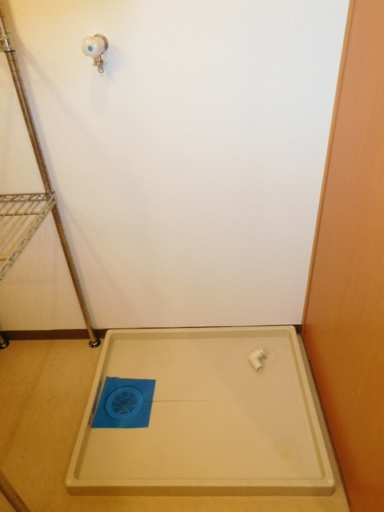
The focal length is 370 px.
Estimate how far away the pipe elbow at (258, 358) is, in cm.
147.7
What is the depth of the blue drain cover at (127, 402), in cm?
137.5
